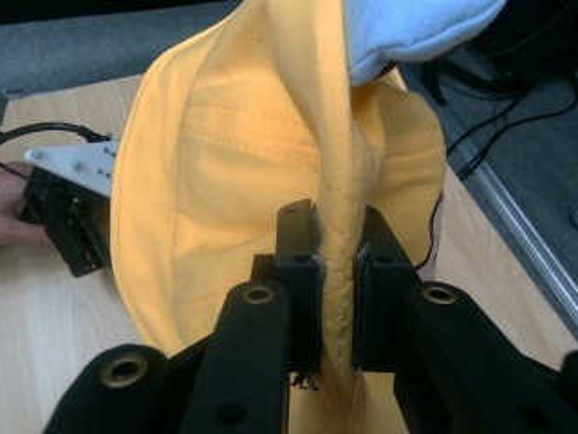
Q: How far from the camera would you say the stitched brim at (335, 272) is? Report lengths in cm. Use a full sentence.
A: From where the picture was taken, the stitched brim at (335, 272) is about 8.5 centimetres away.
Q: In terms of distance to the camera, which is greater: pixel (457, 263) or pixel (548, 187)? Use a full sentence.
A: For pixel (457, 263) versus pixel (548, 187), the deeper object is pixel (548, 187).
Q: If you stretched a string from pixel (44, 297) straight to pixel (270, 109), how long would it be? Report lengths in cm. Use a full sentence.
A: The direct distance between pixel (44, 297) and pixel (270, 109) works out to 36.0 centimetres.
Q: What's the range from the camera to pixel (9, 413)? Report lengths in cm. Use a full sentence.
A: The camera sees pixel (9, 413) at a depth of 33.4 centimetres.
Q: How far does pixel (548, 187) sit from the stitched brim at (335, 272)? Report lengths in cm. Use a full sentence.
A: Pixel (548, 187) lies at a distance from the stitched brim at (335, 272) of about 153.2 centimetres.
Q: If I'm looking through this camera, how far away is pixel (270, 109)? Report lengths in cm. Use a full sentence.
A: The range from the camera to pixel (270, 109) is 13.4 centimetres.
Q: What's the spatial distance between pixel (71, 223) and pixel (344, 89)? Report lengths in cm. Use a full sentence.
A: From pixel (71, 223) to pixel (344, 89) it is 33.0 centimetres.
